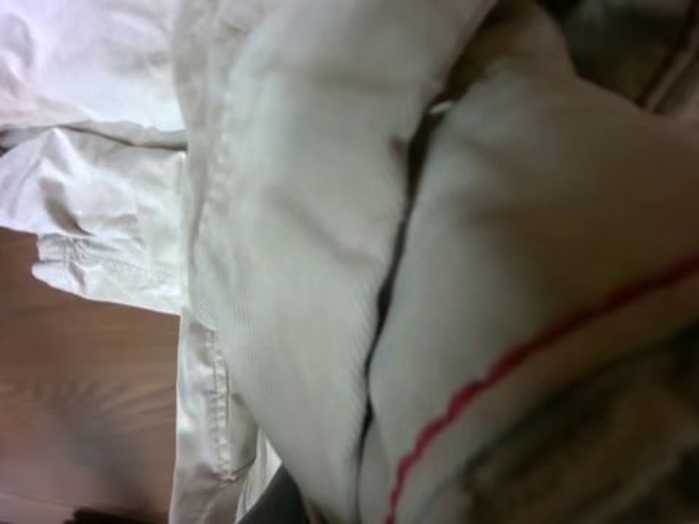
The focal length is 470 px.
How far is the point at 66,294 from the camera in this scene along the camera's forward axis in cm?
43.1

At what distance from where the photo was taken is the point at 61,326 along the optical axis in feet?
1.496

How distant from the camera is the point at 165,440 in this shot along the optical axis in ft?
1.549

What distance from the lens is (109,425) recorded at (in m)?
0.502

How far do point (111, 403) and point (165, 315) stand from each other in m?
0.162

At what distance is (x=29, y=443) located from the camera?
0.595 metres

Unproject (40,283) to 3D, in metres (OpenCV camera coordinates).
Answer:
(-0.281, 0.019, 0.438)

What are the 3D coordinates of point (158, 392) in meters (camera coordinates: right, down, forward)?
(-0.176, 0.120, 0.442)

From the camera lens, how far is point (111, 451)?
52.6cm

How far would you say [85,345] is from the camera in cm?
45.6

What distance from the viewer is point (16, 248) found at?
430 millimetres

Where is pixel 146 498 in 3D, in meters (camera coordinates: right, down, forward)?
(-0.229, 0.268, 0.541)

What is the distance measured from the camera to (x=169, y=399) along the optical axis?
43.9 centimetres
